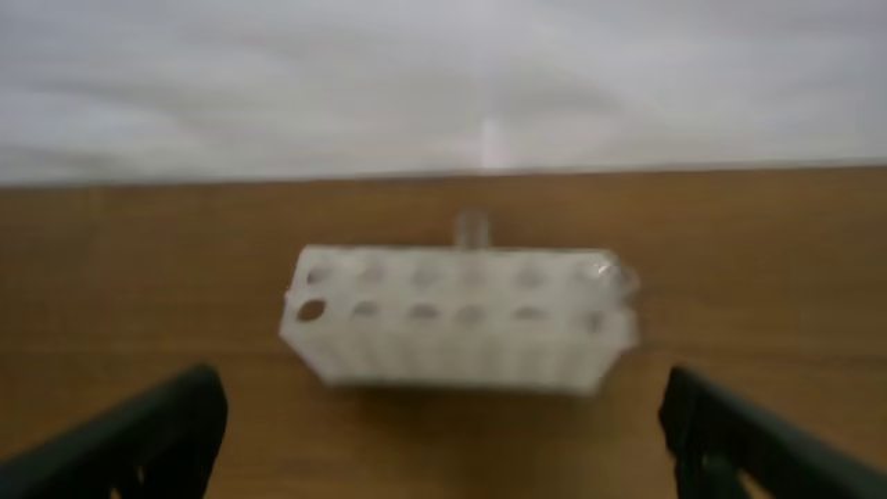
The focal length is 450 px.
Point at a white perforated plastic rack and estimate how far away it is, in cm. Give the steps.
Pixel: (469, 313)
Opposite edges: (287, 293), (626, 306)
Span in pixels = sqrt((626 - 287)^2 + (306 - 293)^2) = 339 px
Real span ≈ 18.1 cm
Depth = focal length * real span / span in pixels = 450 * 18.1 / 339 = 24.0 cm
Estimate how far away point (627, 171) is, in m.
0.397
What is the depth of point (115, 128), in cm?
37.7
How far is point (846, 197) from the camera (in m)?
0.366
